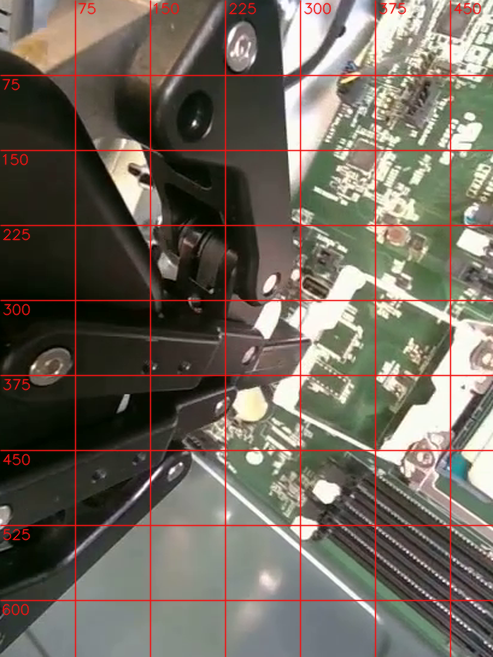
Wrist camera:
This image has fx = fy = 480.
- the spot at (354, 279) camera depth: 17.2 centimetres
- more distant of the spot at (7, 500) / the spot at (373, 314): The spot at (373, 314)
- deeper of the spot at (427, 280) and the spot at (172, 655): The spot at (427, 280)
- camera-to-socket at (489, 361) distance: 17.5 centimetres
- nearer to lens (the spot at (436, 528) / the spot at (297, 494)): The spot at (436, 528)
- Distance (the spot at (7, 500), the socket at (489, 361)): 16.5 centimetres
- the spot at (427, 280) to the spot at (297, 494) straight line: 11.4 centimetres
